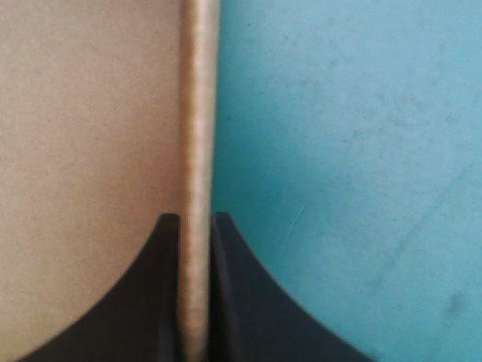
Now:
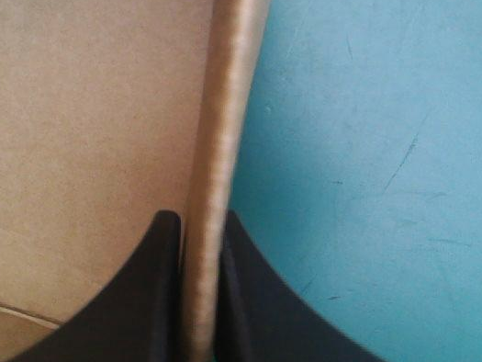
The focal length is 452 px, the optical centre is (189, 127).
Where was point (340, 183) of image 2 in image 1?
out of view
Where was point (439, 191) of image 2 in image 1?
out of view
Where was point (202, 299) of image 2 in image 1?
moved
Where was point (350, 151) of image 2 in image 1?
out of view
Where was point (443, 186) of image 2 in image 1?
out of view
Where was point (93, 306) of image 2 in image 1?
on the gripper
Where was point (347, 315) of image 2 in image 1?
out of view
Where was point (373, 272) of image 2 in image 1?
out of view
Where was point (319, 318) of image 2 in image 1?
on the gripper
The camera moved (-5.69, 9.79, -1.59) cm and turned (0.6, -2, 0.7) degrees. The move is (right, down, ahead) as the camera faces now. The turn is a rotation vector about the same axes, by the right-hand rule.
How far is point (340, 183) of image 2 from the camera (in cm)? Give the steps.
Same point in image 1: out of view, so can't triangulate
Depth ≈ 21.2 cm
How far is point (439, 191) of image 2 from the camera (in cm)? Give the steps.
Same point in image 1: out of view, so can't triangulate
Depth ≈ 20.5 cm
